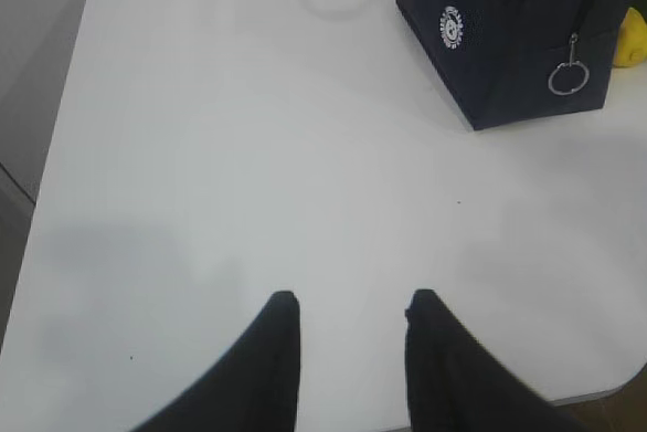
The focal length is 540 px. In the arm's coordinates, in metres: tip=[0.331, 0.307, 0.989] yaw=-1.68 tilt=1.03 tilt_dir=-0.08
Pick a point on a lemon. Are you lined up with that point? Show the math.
Lemon: at (635, 43)
Spot straight below the gripper: below the picture
Error right in the picture ≈ 0.218 m
Error up in the picture ≈ 0.311 m
Picture right, in the arm's axes = (cos(yaw), sin(yaw)) = (cos(-1.68), sin(-1.68)) = (-0.109, -0.994)
Picture up, in the arm's axes = (-sin(yaw), cos(yaw)) = (0.994, -0.109)
Move = error right × picture right + error up × picture up = 0.218 × (-0.109, -0.994) + 0.311 × (0.994, -0.109) = (0.285, -0.251) m
Target = tip + move = (0.331, 0.307) + (0.285, -0.251) = (0.616, 0.056) m
Distance to move = √(0.285² + (-0.251)²) = 0.380 m
Lined up (within 0.02 m)? 0.380 ≥ 0.02, so no
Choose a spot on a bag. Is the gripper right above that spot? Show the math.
Bag: at (515, 19)
Spot straight below the gripper: below the picture
Error right in the picture ≈ 0.103 m
Error up in the picture ≈ 0.257 m
Picture right, in the arm's axes = (cos(yaw), sin(yaw)) = (cos(-1.68), sin(-1.68)) = (-0.109, -0.994)
Picture up, in the arm's axes = (-sin(yaw), cos(yaw)) = (0.994, -0.109)
Move = error right × picture right + error up × picture up = 0.103 × (-0.109, -0.994) + 0.257 × (0.994, -0.109) = (0.244, -0.130) m
Target = tip + move = (0.331, 0.307) + (0.244, -0.130) = (0.575, 0.177) m
Distance to move = √(0.244² + (-0.130)²) = 0.276 m
Lined up (within 0.02 m)? 0.276 ≥ 0.02, so no
